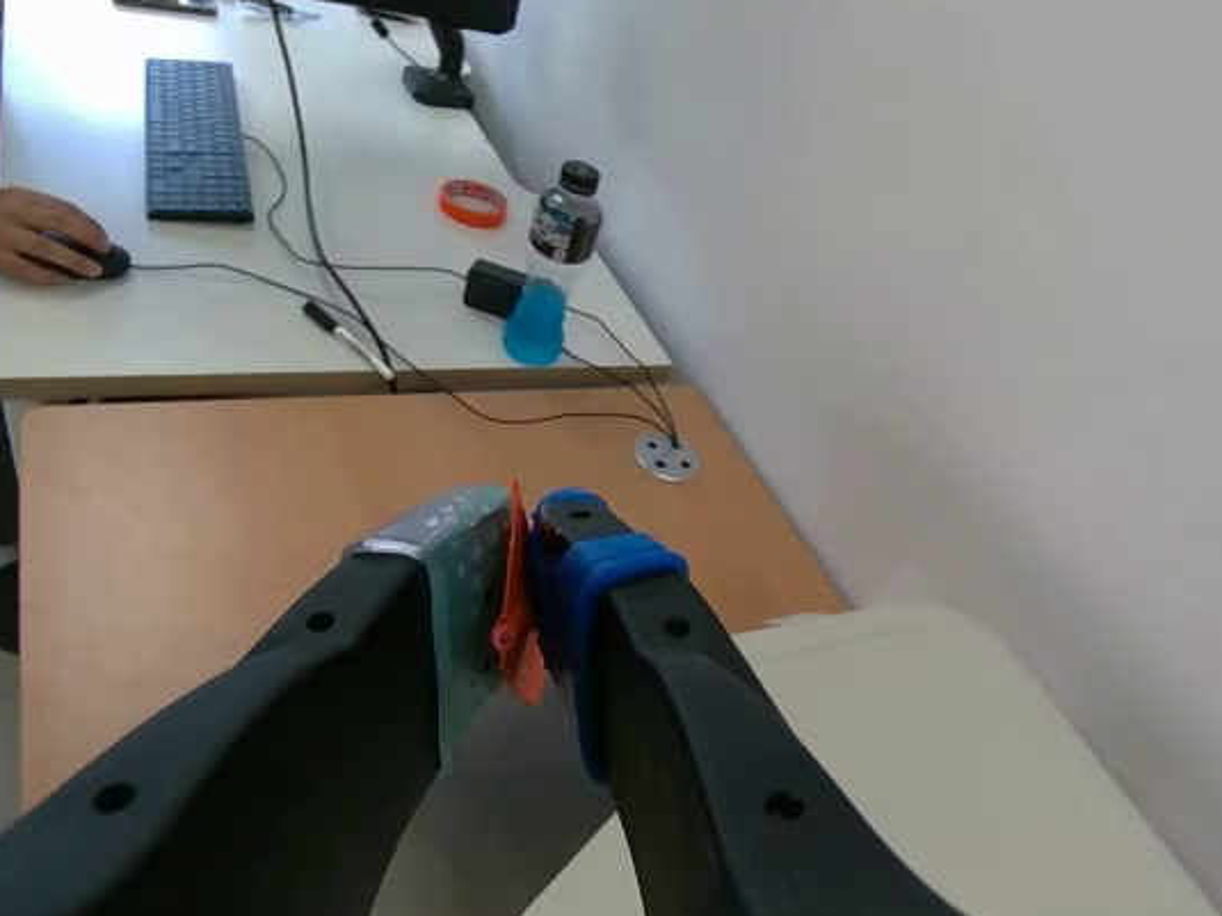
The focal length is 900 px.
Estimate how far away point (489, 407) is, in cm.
92.9
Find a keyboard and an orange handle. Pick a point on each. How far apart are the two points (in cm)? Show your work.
Keyboard: pixel (202, 140), depth ≈ 108.8 cm
Orange handle: pixel (517, 601), depth ≈ 12.5 cm
Gap in the image plane ≈ 67.0 cm
Depth gap = 108.8 - 12.5 = 96.3 cm
Total distance = √(gap in the image plane² + depth gap²) = √(67.0² + 96.3²) = 117.3 cm
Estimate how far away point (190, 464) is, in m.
0.762
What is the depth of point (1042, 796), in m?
0.496
